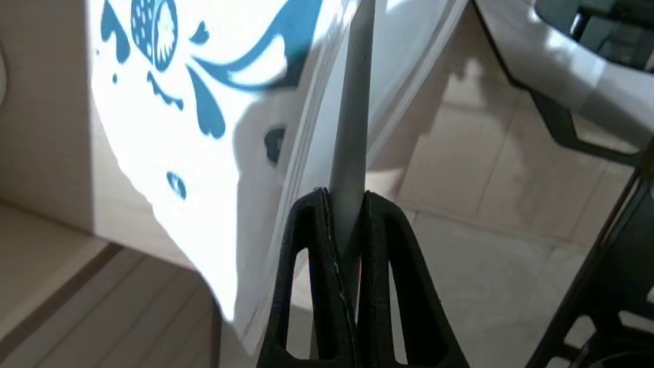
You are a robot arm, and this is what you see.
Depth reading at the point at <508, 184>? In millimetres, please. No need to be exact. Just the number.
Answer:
1047
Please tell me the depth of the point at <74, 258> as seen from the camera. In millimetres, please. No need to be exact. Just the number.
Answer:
348
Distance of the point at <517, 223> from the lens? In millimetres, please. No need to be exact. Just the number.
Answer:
1082
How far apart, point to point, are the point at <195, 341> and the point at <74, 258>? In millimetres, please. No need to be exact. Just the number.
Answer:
1065
